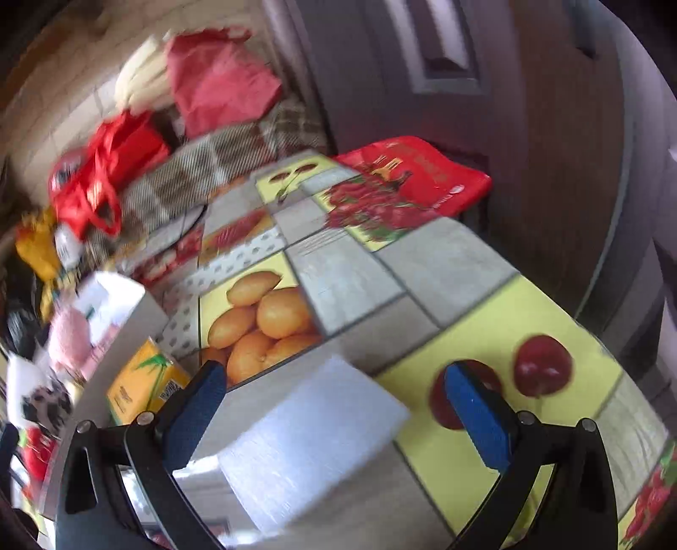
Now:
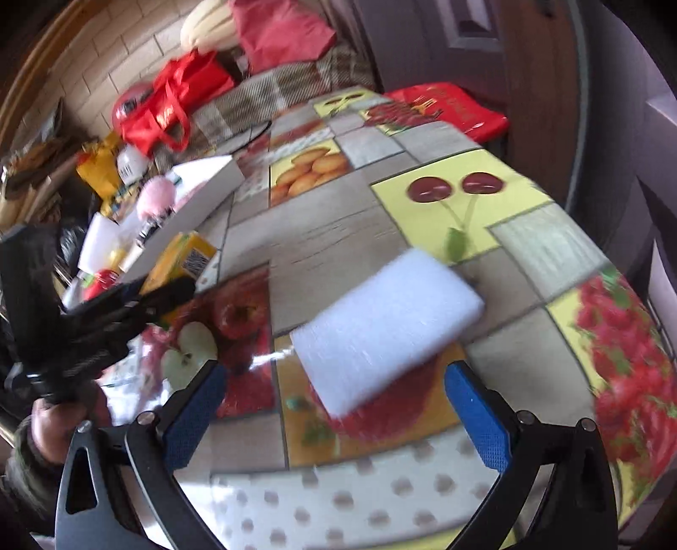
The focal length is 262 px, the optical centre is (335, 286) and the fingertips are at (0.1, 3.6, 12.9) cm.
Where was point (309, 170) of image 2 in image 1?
[254, 325]
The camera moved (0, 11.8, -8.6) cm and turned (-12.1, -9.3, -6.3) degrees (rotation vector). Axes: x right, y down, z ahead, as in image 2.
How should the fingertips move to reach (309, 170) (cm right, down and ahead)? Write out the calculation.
Match in image 1: (254, 325)
Lens distortion: too large to triangulate
Estimated depth ≈ 28.2 cm
Right of the camera ≈ -3.0 cm
Down from the camera ≈ -13.5 cm
Offset = (right, down, depth) − fingertips = (-3.0, -13.5, 28.2) − (0.1, 3.6, 12.9) = (-3.1, -17.1, 15.3) cm
If I closed now, would that point be between the fingertips? no
